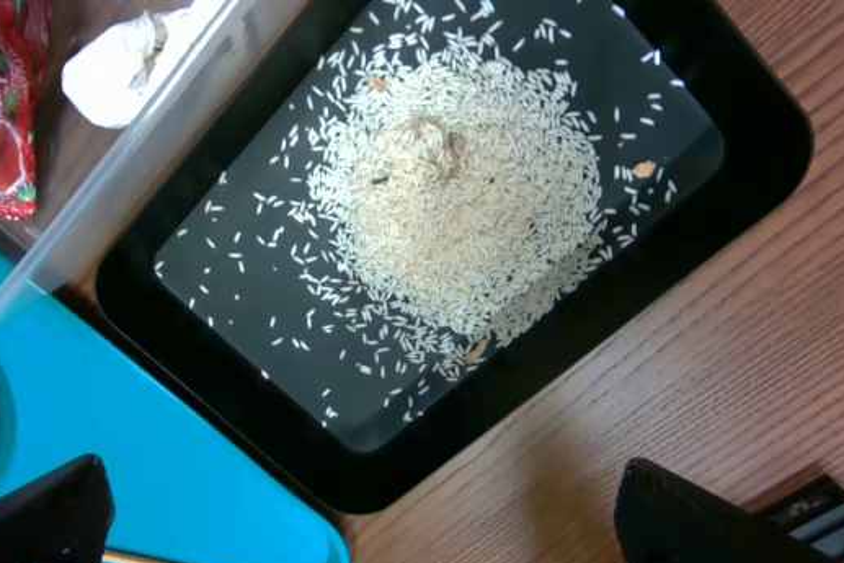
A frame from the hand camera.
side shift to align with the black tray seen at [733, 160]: Right 16.9cm
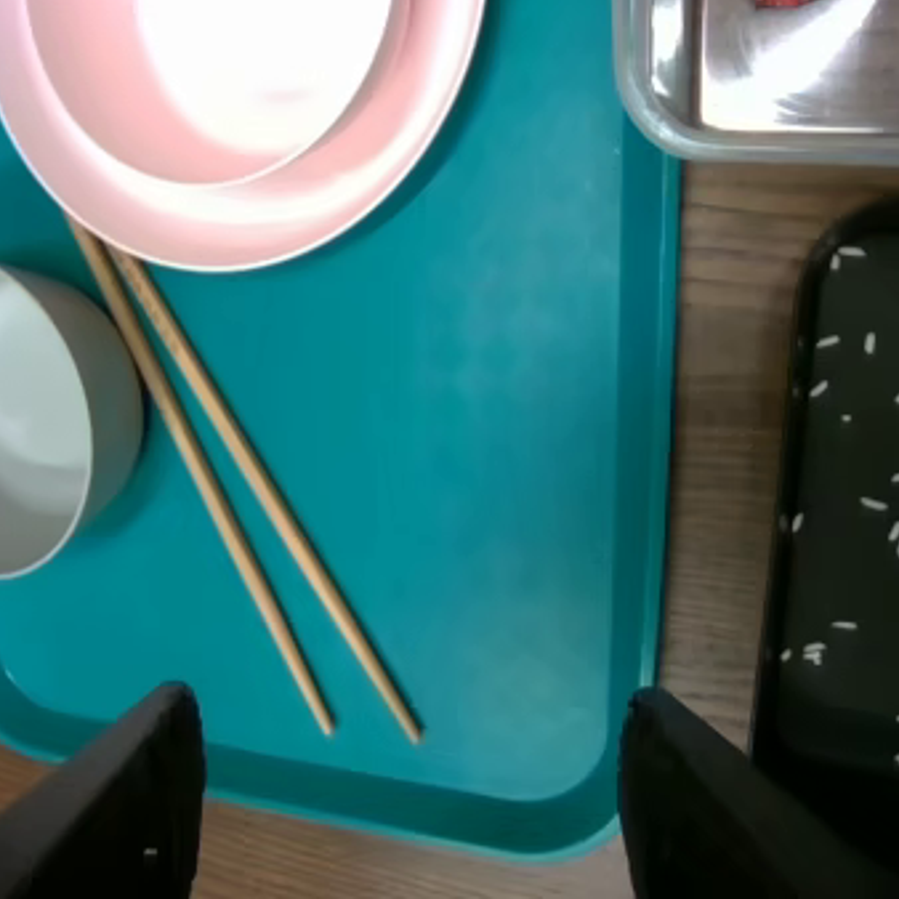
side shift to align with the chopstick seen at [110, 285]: Left 11.3cm
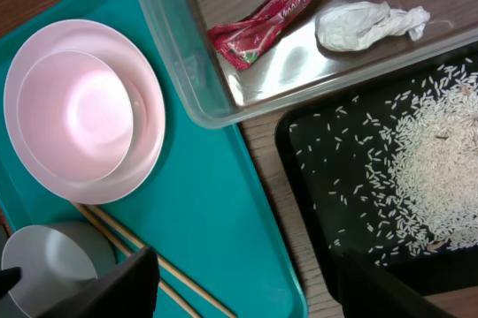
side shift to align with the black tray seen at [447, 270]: Right 18.0cm
